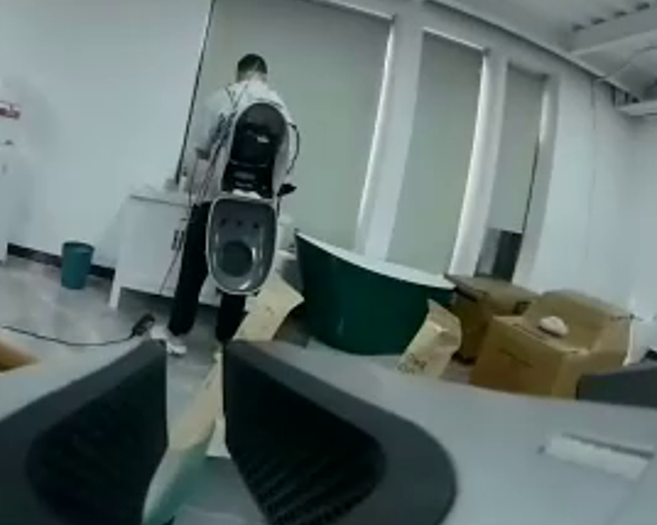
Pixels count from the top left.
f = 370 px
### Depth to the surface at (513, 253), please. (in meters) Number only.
4.08

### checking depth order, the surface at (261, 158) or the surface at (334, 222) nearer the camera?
surface at (261, 158)

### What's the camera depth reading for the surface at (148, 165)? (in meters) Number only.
2.45

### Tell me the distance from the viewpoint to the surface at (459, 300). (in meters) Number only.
2.97

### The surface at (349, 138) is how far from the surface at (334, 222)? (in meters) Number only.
0.72

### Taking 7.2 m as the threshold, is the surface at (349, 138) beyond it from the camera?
No.

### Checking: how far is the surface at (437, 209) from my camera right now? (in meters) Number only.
3.45

